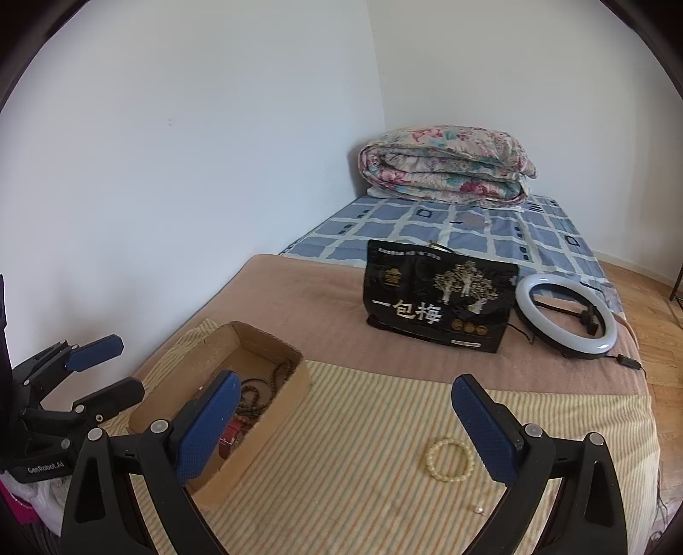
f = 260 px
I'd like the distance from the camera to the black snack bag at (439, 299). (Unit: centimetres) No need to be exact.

The camera is 38 centimetres from the black snack bag at (439, 299).

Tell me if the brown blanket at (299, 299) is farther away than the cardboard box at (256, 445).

Yes

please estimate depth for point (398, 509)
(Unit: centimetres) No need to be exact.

About 21 centimetres.

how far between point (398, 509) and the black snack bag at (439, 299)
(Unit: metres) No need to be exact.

Straight line: 0.30 metres.

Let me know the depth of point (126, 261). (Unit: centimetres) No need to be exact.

About 39 centimetres.

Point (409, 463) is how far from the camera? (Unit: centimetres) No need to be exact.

It's 26 centimetres away.

